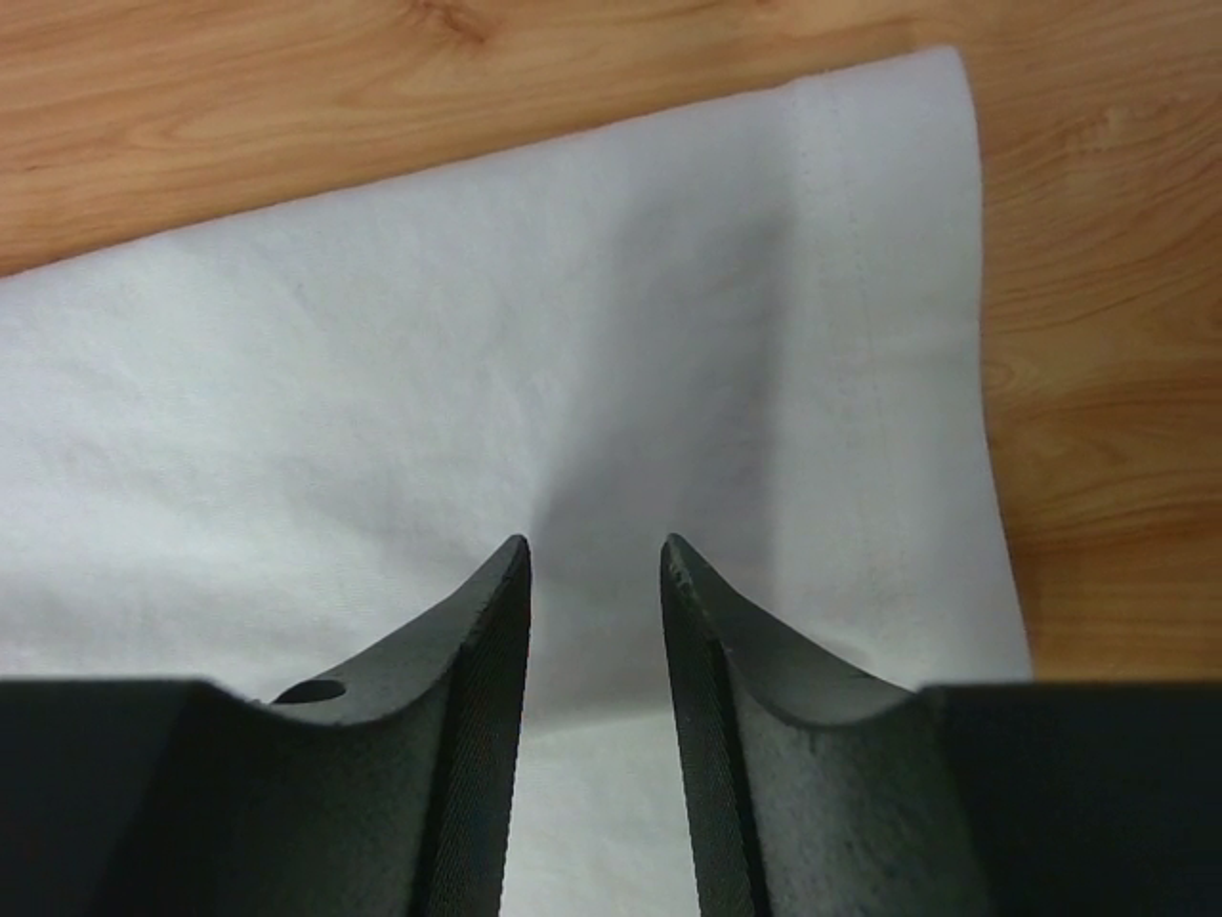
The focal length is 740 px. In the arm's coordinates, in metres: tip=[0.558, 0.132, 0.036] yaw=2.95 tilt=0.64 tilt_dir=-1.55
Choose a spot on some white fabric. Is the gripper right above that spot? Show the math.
White fabric: pixel (694, 319)
Where the gripper would land: (605, 538)
Offset right in the image ≈ 0.017 m
Offset up in the image ≈ 0.047 m
Image right, in the arm's axes = (cos(yaw), sin(yaw)) = (cos(2.95), sin(2.95)) = (-0.982, 0.190)
Image up, in the arm's axes = (-sin(yaw), cos(yaw)) = (-0.190, -0.982)
Move = offset right × image right + offset up × image up = 0.017 × (-0.982, 0.190) + 0.047 × (-0.190, -0.982) = (-0.026, -0.043) m
Target = tip + move = (0.558, 0.132) + (-0.026, -0.043) = (0.532, 0.089) m
Length of the move = √((-0.026)² + (-0.043)²) = 0.050 m
Lined up (within 0.02 m)? 0.050 ≥ 0.02, so no
